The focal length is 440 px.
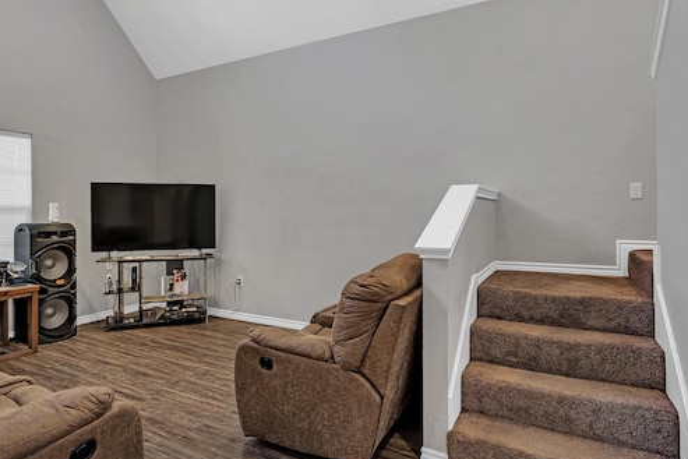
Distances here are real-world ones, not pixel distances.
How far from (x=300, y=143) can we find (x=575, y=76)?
101 inches

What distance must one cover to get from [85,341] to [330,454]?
3229 mm

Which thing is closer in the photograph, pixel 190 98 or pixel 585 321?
pixel 585 321

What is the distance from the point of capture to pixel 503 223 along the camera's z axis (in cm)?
387

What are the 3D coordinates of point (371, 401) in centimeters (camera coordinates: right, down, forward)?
(13, 80, 208)

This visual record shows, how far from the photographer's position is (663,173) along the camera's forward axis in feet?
7.64

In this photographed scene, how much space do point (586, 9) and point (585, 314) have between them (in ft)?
8.05

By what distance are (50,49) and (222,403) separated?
4.10m

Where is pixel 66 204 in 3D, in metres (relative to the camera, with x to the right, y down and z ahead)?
(-3.03, -0.28, 4.64)

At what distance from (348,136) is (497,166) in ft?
4.76

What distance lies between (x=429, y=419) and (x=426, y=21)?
3392 millimetres

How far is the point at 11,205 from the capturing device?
13.9ft

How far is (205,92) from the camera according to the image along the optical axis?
17.1 ft

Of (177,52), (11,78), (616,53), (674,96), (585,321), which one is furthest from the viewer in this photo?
(177,52)

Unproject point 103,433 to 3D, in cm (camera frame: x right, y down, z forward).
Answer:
(-81, 69, 147)

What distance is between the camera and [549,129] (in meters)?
3.66

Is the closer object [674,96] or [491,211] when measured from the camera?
[674,96]

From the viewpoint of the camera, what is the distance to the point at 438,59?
4005 mm

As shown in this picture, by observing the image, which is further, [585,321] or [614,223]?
[614,223]

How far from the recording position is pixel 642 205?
344 centimetres

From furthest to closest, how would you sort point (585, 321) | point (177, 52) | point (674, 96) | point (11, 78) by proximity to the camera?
point (177, 52) → point (11, 78) → point (585, 321) → point (674, 96)

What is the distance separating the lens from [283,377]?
2.22m

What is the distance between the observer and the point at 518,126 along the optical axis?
148 inches
